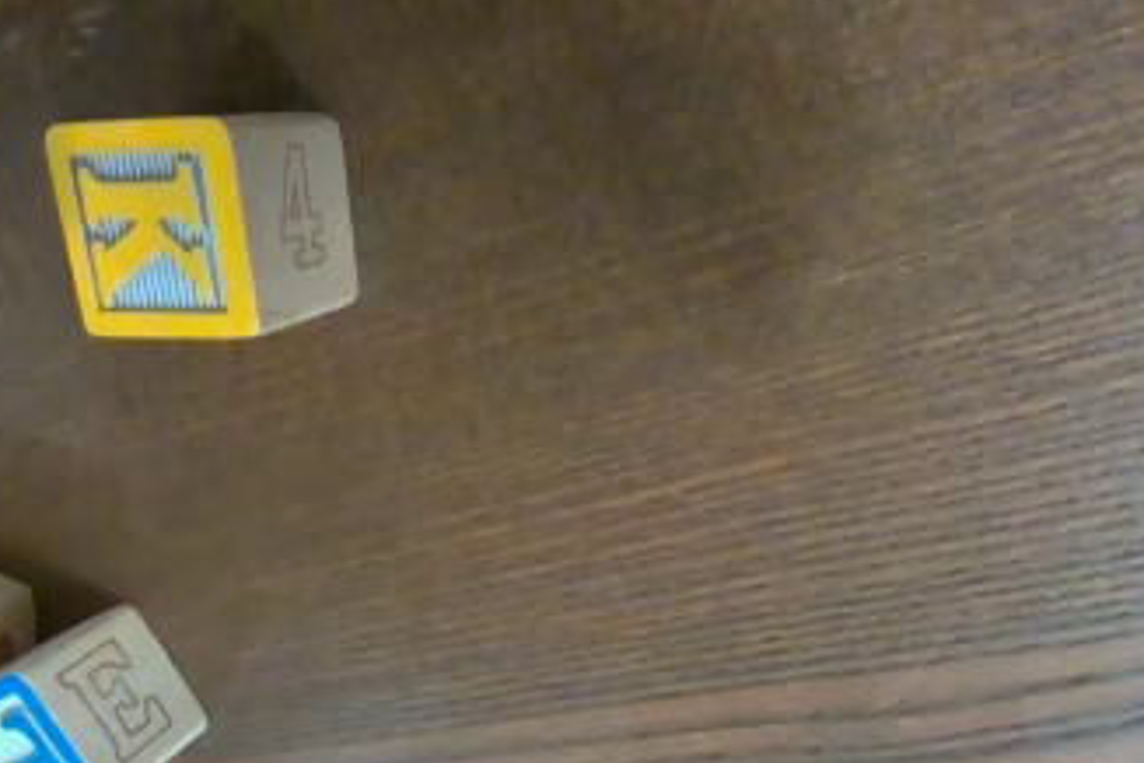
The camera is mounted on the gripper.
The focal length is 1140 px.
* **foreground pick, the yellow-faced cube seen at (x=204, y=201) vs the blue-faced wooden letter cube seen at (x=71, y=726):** yellow-faced cube
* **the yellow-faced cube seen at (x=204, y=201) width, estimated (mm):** 40
